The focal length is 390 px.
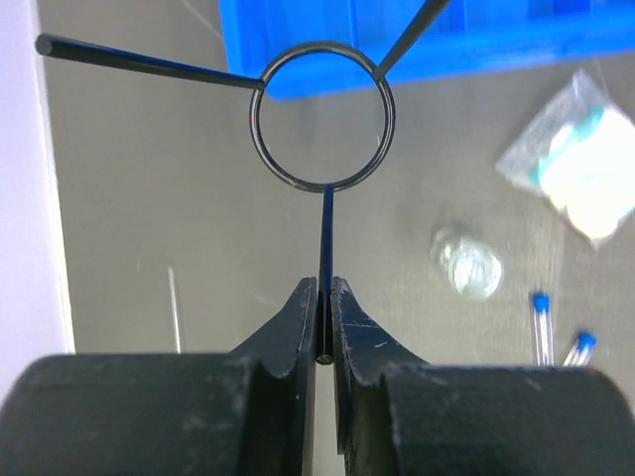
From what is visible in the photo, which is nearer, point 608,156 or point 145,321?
point 608,156

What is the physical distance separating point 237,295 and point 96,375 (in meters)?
0.379

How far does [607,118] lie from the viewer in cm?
31.2

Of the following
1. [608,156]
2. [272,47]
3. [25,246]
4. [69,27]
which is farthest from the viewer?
[25,246]

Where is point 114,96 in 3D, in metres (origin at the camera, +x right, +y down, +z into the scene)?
(-0.214, -0.146, 0.396)

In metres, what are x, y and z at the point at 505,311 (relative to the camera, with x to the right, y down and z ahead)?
(0.171, 0.068, 0.360)

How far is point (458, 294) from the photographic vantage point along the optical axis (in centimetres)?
36.5

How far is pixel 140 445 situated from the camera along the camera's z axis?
0.097ft

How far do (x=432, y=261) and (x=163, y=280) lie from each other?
28.0 centimetres

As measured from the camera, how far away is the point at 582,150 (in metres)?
0.315

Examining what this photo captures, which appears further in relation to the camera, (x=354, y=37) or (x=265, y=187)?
(x=265, y=187)

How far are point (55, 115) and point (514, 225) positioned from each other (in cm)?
48.0

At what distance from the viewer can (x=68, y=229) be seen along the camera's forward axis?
1.401 feet

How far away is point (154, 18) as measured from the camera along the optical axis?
37.7cm

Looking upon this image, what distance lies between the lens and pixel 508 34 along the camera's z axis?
0.824 ft

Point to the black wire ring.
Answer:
[324, 185]

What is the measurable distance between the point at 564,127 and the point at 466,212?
103mm

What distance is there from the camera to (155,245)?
0.411 metres
